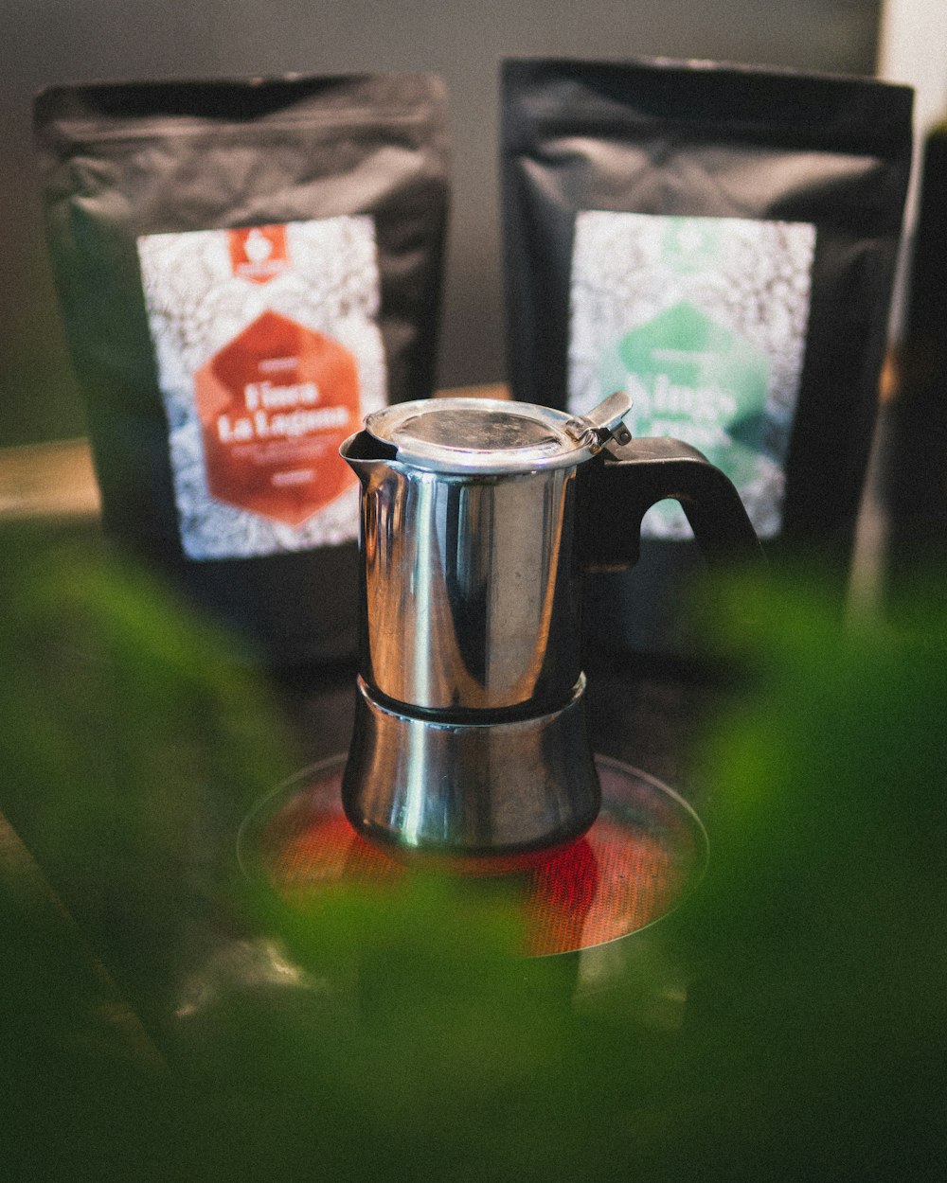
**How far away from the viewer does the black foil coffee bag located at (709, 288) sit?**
719 millimetres

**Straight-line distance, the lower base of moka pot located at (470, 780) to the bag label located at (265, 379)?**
229 millimetres

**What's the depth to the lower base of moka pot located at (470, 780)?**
563 millimetres

